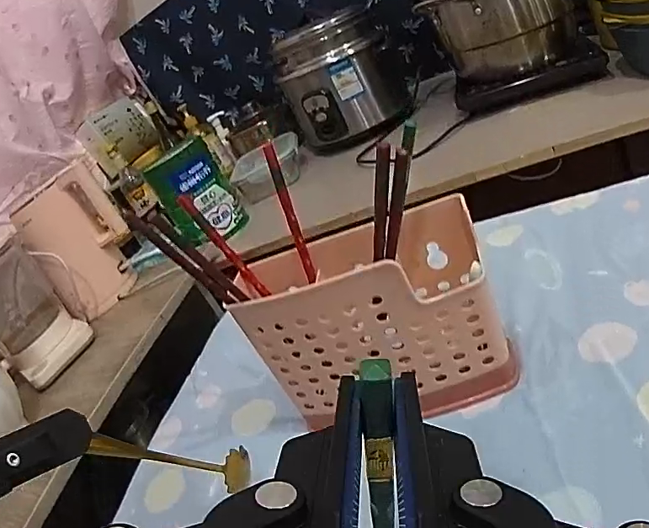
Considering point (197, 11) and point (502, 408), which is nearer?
point (502, 408)

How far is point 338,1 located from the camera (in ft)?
3.731

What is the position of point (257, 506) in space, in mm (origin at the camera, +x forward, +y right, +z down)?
(76, -11, 38)

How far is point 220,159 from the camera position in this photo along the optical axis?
122.9 centimetres

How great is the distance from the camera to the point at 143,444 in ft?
2.516

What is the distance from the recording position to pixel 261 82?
52.34 inches

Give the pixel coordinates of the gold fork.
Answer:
[175, 458]

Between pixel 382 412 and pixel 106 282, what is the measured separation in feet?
2.789

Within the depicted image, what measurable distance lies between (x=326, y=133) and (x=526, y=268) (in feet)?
2.062

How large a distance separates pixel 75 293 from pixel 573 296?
30.13 inches

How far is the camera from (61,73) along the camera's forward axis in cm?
112.1

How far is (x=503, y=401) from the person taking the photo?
36.7cm

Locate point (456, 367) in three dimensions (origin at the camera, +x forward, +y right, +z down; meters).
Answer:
(0.374, 0.097, 0.077)

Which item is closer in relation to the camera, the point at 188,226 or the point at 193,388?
the point at 193,388

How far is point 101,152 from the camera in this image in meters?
1.230

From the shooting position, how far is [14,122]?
0.976m

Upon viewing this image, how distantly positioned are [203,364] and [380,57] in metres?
0.693

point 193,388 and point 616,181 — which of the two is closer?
point 193,388
